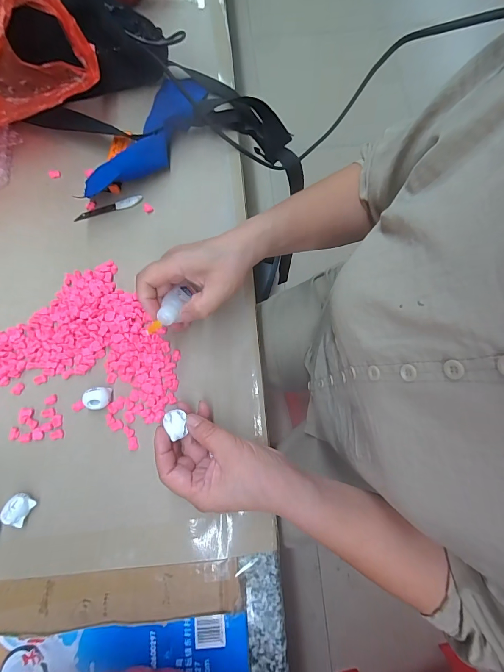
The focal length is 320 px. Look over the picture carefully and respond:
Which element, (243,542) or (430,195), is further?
(243,542)

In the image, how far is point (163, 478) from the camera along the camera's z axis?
0.881 feet

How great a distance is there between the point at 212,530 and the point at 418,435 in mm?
211

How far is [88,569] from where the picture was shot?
297mm

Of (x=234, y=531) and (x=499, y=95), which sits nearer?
(x=499, y=95)

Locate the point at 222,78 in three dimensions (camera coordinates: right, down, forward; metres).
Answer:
(-0.040, -0.349, 0.440)

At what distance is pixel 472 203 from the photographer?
0.193m

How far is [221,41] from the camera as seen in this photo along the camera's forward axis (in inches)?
17.97

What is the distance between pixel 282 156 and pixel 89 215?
0.264 meters

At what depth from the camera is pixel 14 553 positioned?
0.301 m

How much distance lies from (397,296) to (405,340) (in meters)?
0.031

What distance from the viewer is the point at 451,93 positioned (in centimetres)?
23.3

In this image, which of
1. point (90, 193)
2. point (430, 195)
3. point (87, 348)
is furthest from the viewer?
point (90, 193)

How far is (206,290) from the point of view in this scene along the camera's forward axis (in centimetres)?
28.7

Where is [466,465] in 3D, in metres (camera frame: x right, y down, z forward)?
(0.129, 0.078, 0.196)

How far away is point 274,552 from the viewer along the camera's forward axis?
308 millimetres

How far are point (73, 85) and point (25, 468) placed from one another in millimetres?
409

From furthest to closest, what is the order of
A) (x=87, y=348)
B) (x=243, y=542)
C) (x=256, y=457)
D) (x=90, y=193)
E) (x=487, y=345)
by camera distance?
(x=90, y=193), (x=87, y=348), (x=243, y=542), (x=256, y=457), (x=487, y=345)

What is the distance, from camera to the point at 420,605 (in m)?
0.266

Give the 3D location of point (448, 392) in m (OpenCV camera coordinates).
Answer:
(0.122, 0.035, 0.201)

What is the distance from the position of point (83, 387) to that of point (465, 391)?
335 millimetres

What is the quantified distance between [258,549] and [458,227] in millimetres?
313

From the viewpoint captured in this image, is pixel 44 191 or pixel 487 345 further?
pixel 44 191
